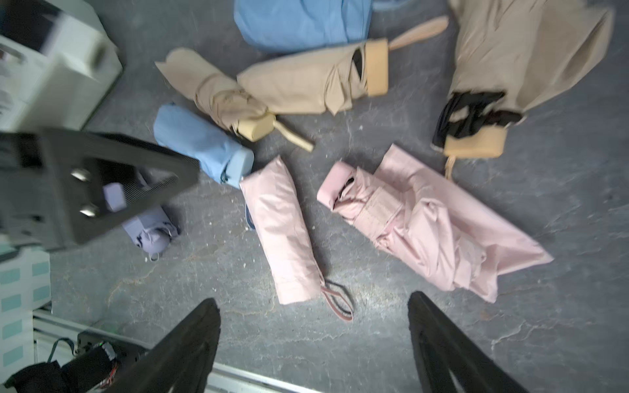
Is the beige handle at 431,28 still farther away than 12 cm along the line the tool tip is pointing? Yes.
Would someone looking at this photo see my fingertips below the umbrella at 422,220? Yes.
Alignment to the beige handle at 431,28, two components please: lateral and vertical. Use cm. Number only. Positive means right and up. [12.1, 12.6]
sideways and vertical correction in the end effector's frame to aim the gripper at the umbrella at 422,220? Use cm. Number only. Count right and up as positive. [10.4, -2.6]
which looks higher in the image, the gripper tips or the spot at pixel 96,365 The gripper tips.
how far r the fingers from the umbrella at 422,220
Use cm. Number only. 15.3
